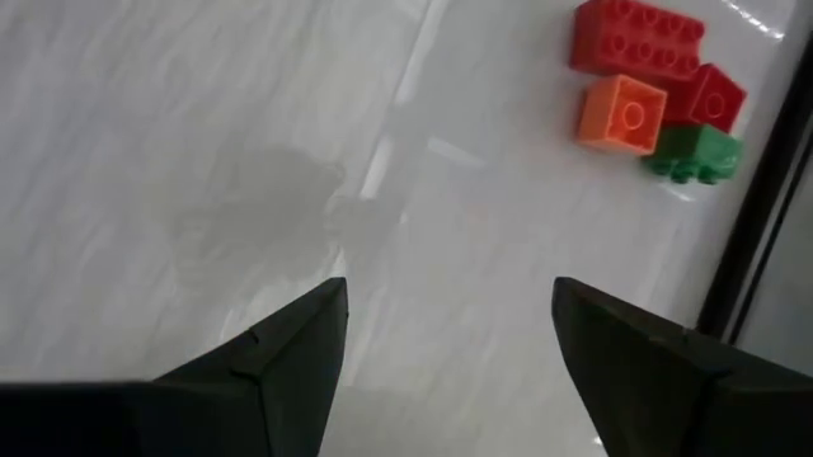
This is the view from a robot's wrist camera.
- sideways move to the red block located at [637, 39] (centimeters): 10.5 right
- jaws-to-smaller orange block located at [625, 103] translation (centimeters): 10.1 right / 4.2 up / 12.2 forward
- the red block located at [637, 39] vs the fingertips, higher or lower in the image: higher
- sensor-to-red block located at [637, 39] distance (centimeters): 20.5
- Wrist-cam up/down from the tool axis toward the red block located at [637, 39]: up
